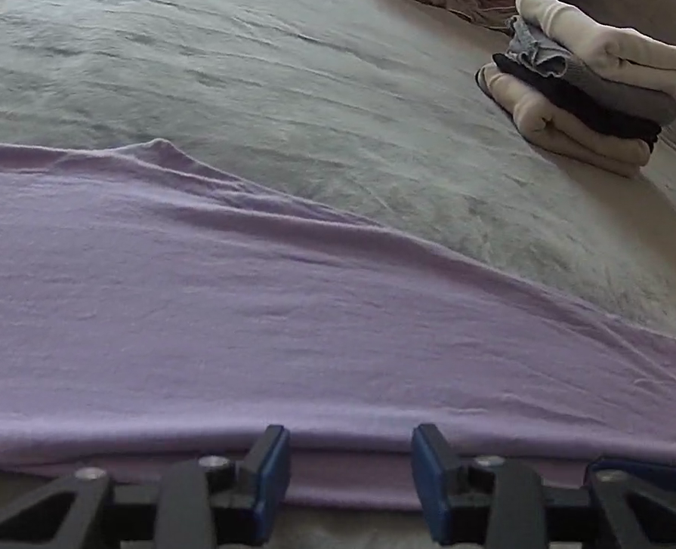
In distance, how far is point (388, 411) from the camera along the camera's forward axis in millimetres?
208

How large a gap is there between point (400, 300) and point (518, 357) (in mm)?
65

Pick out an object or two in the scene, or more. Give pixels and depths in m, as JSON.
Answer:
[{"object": "bed", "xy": [132, 22], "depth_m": 0.447}]

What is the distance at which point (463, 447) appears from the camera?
0.679ft

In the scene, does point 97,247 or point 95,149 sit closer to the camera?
point 97,247

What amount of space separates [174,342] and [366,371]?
76 mm

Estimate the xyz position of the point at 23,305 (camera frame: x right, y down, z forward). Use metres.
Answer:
(-0.113, 0.010, 0.181)

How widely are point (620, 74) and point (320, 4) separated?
16.37 inches

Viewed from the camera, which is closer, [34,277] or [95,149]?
[34,277]

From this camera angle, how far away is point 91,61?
1.176ft

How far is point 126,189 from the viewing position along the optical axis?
0.829 ft

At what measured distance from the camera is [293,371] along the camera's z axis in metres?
0.21

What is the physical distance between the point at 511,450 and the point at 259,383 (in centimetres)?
10.5

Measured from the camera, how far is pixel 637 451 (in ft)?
0.78

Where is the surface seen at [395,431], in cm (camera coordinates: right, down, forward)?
(2.0, 5.6, 19.5)

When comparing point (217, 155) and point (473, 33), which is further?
point (473, 33)

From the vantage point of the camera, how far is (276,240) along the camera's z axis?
10.57 inches

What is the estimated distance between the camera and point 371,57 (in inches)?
23.64
